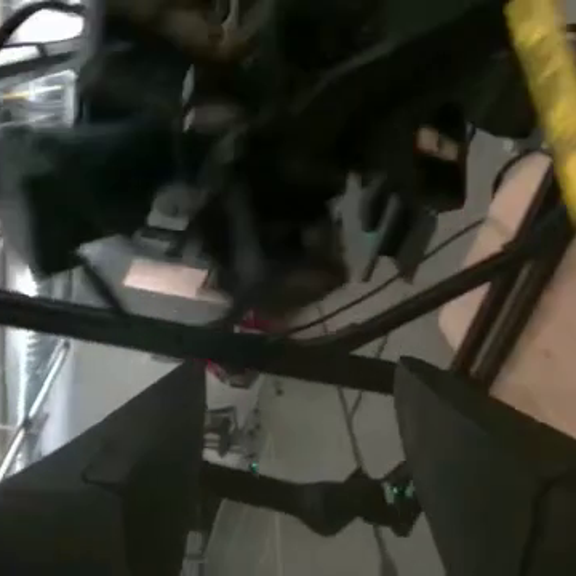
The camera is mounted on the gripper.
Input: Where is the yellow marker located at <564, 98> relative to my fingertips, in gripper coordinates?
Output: 6.1 cm right, then 5.6 cm up, then 3.1 cm forward
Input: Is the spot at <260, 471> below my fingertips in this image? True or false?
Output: true
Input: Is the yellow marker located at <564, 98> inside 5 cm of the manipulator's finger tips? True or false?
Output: false
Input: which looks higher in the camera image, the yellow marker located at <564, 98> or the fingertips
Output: the yellow marker located at <564, 98>
